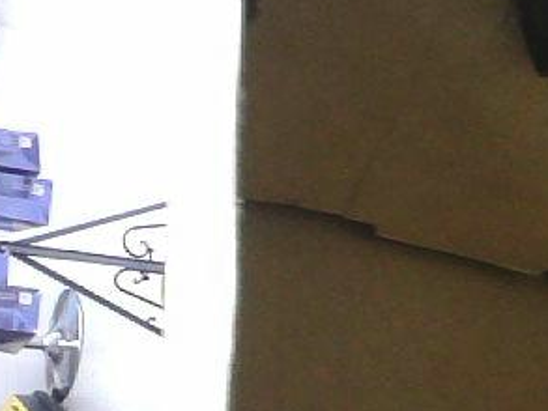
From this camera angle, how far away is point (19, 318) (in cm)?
217.4

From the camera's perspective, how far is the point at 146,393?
2.801 metres

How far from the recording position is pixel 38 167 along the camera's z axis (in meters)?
2.304

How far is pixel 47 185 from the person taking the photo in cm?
229.6

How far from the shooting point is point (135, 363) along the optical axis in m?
2.929

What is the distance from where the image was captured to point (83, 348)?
342.2 cm

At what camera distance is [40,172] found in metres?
2.299
